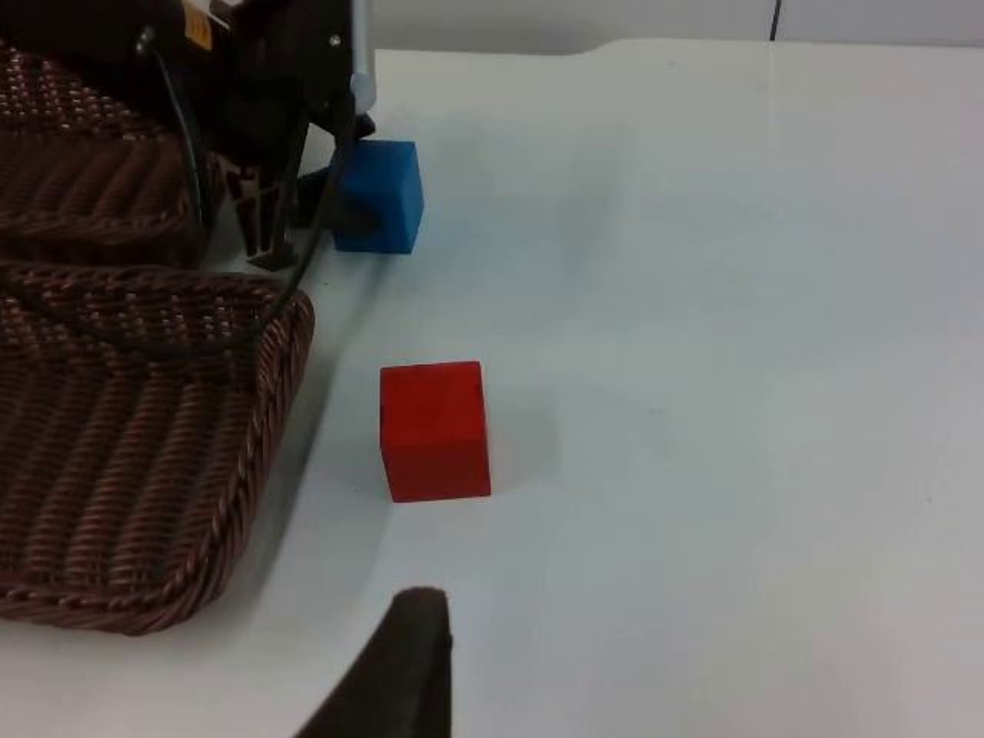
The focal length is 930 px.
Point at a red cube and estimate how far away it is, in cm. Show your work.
Location: (434, 429)
Opposite edges: (428, 365), (438, 498)
Apparent size = √((438 − 428)² + (498 − 365)²) = 133 px
True size ≈ 6.6 cm
Distance = focal length × true size / apparent size = 930 × 6.6 / 133 = 46.2 cm
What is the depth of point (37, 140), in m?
0.66
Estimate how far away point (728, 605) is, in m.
0.42
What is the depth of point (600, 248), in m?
0.58
